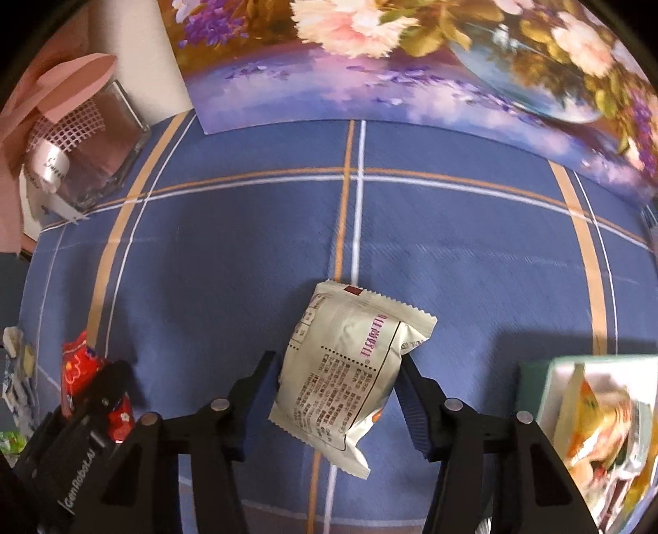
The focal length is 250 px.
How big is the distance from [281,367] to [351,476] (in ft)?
0.250

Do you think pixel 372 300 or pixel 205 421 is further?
pixel 372 300

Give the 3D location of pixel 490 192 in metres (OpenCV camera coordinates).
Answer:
(0.119, -0.073, 0.153)

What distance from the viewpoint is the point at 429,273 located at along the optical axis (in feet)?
0.461

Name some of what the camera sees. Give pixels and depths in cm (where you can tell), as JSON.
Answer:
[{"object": "red packet", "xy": [78, 366]}, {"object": "white snack packet", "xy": [350, 370], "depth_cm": 9.8}, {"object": "flower painting", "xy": [411, 62]}, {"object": "green-rimmed box", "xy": [535, 378], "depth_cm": 9.7}]

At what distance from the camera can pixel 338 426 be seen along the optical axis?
88 millimetres

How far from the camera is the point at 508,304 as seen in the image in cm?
13.0

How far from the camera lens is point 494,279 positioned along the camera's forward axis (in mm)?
135

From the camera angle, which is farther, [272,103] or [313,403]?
[272,103]

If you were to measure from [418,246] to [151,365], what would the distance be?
20.0cm

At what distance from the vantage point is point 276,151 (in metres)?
0.182

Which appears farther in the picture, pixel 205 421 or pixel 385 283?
pixel 385 283

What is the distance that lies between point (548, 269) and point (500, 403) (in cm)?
10.2

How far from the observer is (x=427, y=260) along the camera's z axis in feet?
0.469

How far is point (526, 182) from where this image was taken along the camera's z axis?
15.3cm

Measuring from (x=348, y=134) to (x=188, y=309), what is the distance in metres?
0.182

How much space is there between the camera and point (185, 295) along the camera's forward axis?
0.501ft

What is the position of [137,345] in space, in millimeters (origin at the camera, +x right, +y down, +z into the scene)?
(-149, 43, 146)
